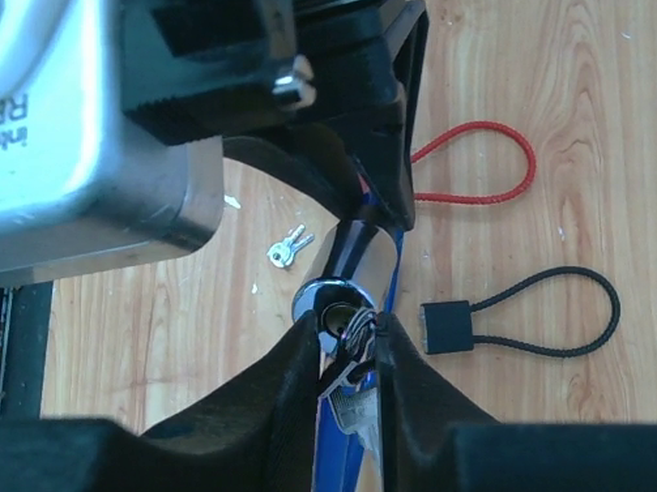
From the look of it, the key at (350, 403) is 14.4 cm from the camera.
From the look of it, the spot at pixel (549, 165) is 39.6 cm from the camera.
From the look of it, the spot at pixel (645, 29) is 41.1 cm from the camera.
From the look of it, the spot at pixel (77, 342) is 39.0 cm from the camera.
